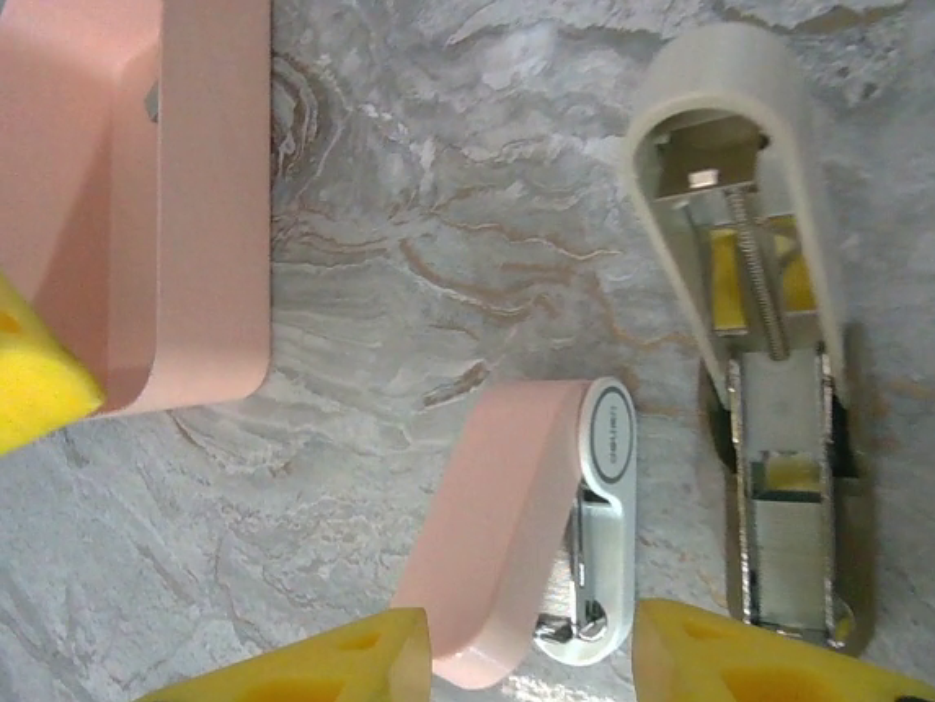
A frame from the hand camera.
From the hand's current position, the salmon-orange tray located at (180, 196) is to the left.
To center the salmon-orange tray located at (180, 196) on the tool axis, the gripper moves 11 centimeters left and 4 centimeters up.
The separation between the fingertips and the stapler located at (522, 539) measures 2 centimeters.
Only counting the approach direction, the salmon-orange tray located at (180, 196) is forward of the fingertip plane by 13 centimeters.
